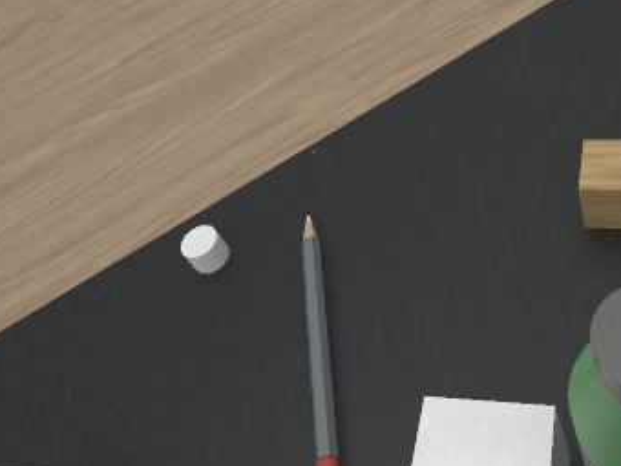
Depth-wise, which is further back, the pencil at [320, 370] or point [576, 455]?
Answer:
Probably the pencil at [320, 370].
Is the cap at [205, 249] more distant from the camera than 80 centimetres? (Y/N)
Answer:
N
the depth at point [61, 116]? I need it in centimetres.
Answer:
About 214.2 centimetres from the camera.
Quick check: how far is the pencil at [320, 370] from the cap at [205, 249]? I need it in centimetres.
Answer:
Close to 9.7 centimetres.
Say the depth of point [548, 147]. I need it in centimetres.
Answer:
That's 37.9 centimetres.
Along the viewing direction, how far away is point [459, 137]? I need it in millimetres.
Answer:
Estimated at 405 millimetres.
